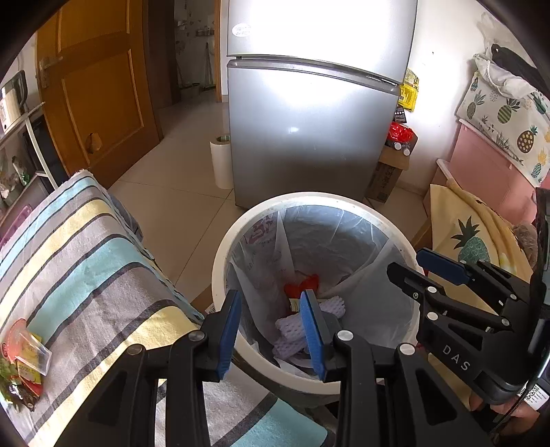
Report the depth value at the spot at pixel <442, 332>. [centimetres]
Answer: About 7.3 centimetres.
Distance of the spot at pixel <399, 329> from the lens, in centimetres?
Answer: 19.6 centimetres, roughly.
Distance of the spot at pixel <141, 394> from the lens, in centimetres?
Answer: Approximately 4.5 centimetres.
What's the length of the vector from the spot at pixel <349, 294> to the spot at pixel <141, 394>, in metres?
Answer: ~0.334 metres
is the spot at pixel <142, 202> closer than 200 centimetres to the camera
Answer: Yes.
